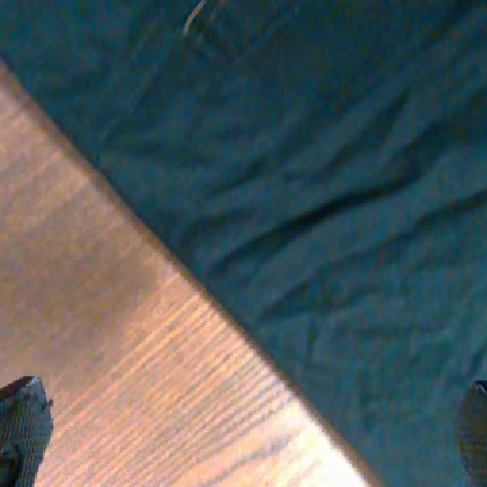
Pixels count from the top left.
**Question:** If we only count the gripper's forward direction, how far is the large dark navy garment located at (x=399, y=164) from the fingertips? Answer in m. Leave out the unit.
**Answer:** 0.130

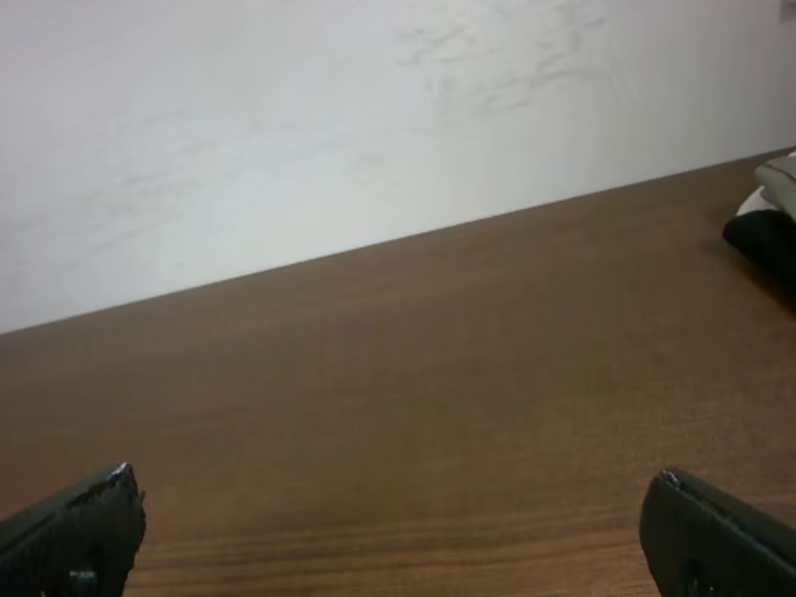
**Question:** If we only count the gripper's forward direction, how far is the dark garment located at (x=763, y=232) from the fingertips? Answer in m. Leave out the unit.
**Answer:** 0.298

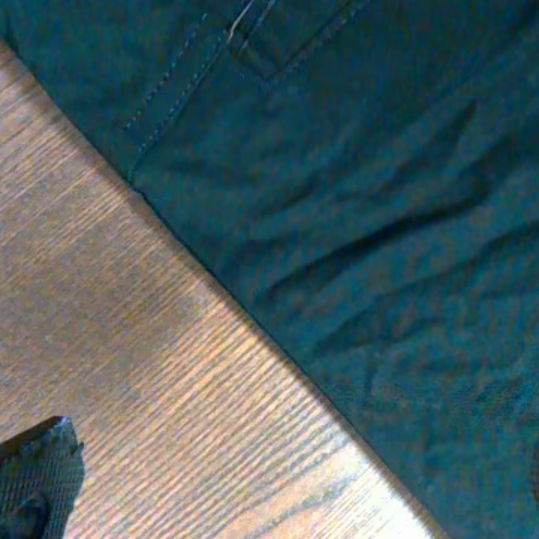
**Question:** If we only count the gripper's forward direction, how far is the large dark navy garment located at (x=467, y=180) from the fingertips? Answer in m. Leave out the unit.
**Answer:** 0.131

